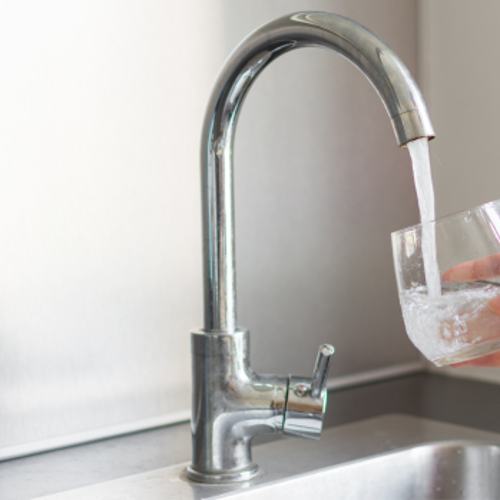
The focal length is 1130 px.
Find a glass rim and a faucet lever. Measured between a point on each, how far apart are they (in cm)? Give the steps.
Glass rim: pixel (447, 217), depth ≈ 66.5 cm
Faucet lever: pixel (321, 368), depth ≈ 74.1 cm
Gap across the image ≈ 12.1 cm
Depth gap = 74.1 - 66.5 = 7.6 cm
Straight-line distance = √(gap across the image² + depth gap²) = √(12.1² + 7.6²) = 14.3 cm
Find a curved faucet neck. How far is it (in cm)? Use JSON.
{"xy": [227, 118], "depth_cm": 75.6}
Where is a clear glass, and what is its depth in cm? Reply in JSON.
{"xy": [463, 284], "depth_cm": 65.9}
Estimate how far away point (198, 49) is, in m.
0.969
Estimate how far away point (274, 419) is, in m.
0.754
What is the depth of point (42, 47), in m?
0.869
